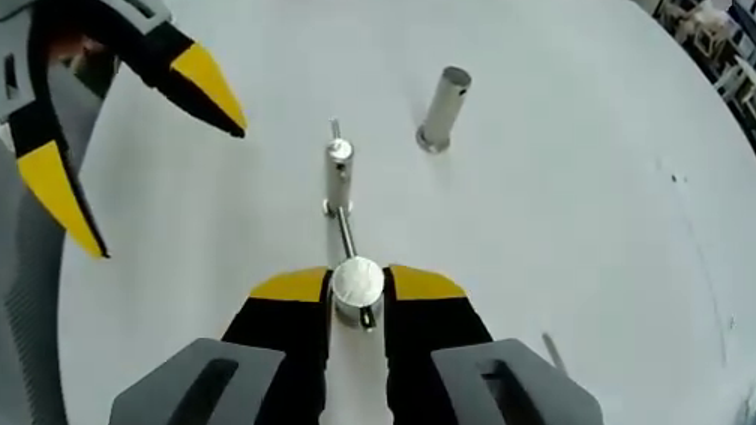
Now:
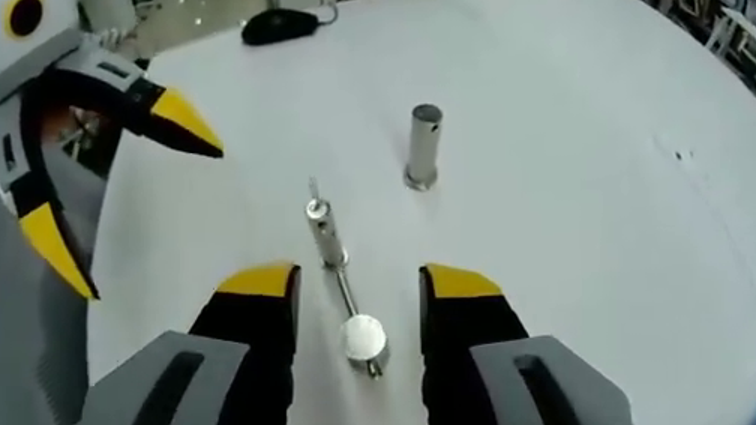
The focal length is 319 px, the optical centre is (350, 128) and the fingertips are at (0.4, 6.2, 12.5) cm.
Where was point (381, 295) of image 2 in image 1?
[382, 249]
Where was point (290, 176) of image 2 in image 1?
[302, 116]
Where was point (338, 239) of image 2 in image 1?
[349, 185]
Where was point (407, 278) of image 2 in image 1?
[407, 238]
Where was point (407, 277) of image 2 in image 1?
[407, 237]
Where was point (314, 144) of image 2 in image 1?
[330, 89]
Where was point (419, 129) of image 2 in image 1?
[446, 91]
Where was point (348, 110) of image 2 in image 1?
[368, 62]
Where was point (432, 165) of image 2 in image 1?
[447, 131]
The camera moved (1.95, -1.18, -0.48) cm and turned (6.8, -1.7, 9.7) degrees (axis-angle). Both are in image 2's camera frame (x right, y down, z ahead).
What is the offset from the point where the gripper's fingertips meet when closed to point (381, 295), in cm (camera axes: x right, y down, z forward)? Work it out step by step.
Same point in image 1: (382, 249)
Lens distortion: significant, but it mostly cancels in the depth
With the camera's turn undone = (382, 249) rotated by (-6.8, 1.7, -9.7) degrees = (418, 287)
Disparity in x = 418 − 381 = 37 px
Pixels from centre = 418 − 350 = 68 px
Depth = (focal length × move right − pixels from centre × move ahead) ÷ disparity = (319 × 1.95 − 68 × (-0.48)) ÷ 37 = (622.05 − (-32.64)) ÷ 37 = 654.69 ÷ 37 = 17.7 cm
Right of the camera ≈ 2.0 cm
Down from the camera ≈ 10.3 cm
From the fingertips = (right, down, depth) − fingertips = (2.0, 10.3, 17.7) − (0.4, 6.2, 12.5) = (1.6, 4.1, 5.2) cm
Between the fingers? no
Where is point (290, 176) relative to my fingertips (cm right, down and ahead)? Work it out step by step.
Same point in image 1: (302, 116)
Lens distortion: too large to triangulate
Depth by eye ≈ 25.2 cm
Right of the camera = (x − centre x) × depth ÷ focal length = (290 − 350) × 25.2 ÷ 319 = -4.7 cm
Down from the camera = (y − centre y) × depth ÷ focal length = (176 − 128) × 25.2 ÷ 319 = 3.8 cm
From the fingertips = (right, down, depth) − fingertips = (-4.7, 3.8, 25.2) − (0.4, 6.2, 12.5) = (-5.1, -2.4, 12.7) cm
Between the fingers? no
